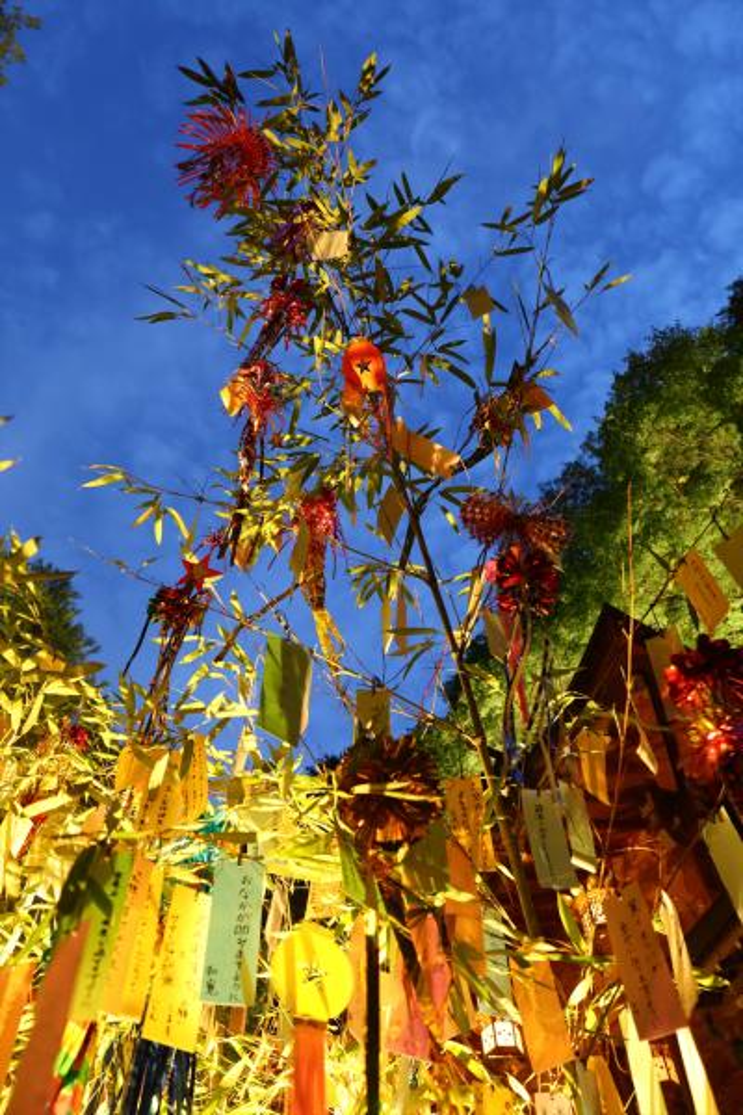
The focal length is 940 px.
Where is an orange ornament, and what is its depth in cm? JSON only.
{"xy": [366, 387], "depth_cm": 141.5}
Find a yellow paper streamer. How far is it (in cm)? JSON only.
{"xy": [179, 972], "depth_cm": 96.6}
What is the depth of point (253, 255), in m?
1.755
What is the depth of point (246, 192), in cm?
167.3
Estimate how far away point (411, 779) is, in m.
1.097
